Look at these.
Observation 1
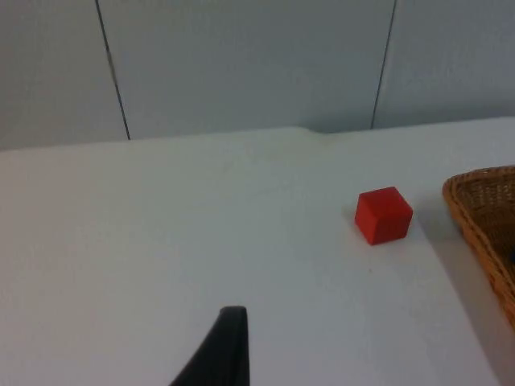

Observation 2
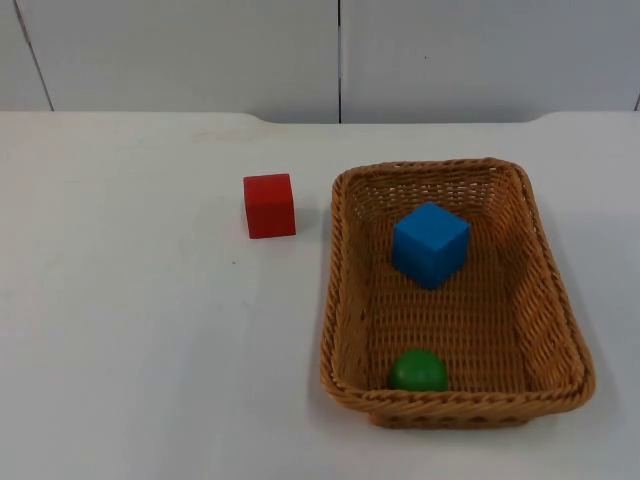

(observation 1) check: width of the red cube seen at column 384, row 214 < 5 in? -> yes
